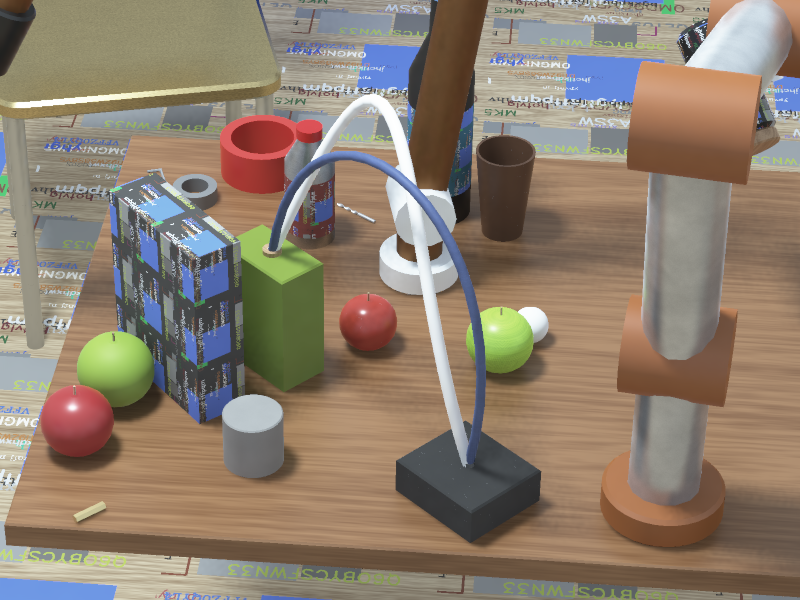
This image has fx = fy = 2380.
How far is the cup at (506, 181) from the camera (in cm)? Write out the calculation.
Actual size ≈ 12.2 cm
Opposite edges: (506, 135), (506, 241)
Apparent size = 241 - 135 = 106 px
Distance = focal length · actual size / apparent size = 2380 · 12.2 / 106 = 273.9 cm
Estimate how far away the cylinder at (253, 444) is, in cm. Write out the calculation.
Actual size ≈ 8.3 cm
Opposite edges: (253, 395), (253, 477)
Apparent size = 477 - 395 = 82 px
Distance = focal length · actual size / apparent size = 2380 · 8.3 / 82 = 240.9 cm
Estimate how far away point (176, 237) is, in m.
2.387
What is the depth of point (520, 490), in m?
2.351
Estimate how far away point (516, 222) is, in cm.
274.7
